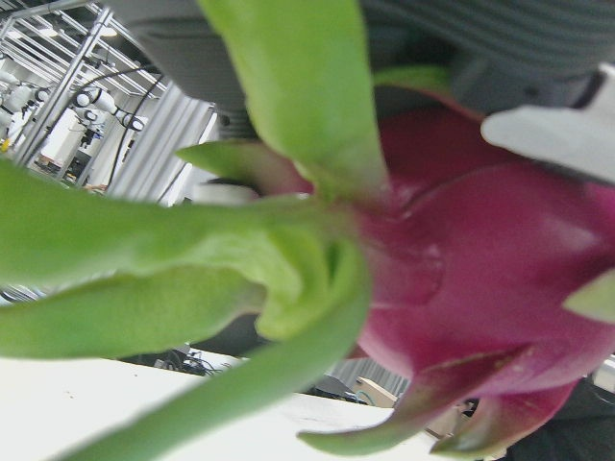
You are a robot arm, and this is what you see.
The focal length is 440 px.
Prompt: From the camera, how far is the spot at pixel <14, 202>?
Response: 8.2 cm.

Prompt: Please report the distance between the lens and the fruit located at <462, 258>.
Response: 10.6 cm.

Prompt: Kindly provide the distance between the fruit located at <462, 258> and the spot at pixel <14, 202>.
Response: 9.5 cm.

